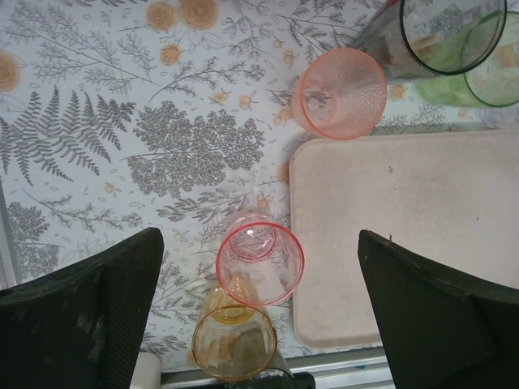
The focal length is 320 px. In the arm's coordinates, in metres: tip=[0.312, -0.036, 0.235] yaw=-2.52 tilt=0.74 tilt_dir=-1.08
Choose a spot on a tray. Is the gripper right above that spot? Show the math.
Tray: at (427, 190)
Spot straight below the gripper: (237, 185)
Gap right in the image ≈ 0.239 m
Gap up in the image ≈ -0.010 m
Image right, in the arm's axes = (cos(yaw), sin(yaw)) = (cos(-2.52), sin(-2.52)) = (-0.813, -0.582)
Image up, in the arm's axes = (-sin(yaw), cos(yaw)) = (0.582, -0.813)
Move = gap right · image right + gap up · image up = 0.239 · (-0.813, -0.582) + (-0.010) · (0.582, -0.813) = (-0.200, -0.131) m
Target = tip + move = (0.312, -0.036) + (-0.200, -0.131) = (0.112, -0.167) m
Distance to move = √((-0.200)² + (-0.131)²) = 0.239 m
Lined up (within 0.02 m)? 0.239 ≥ 0.02, so no
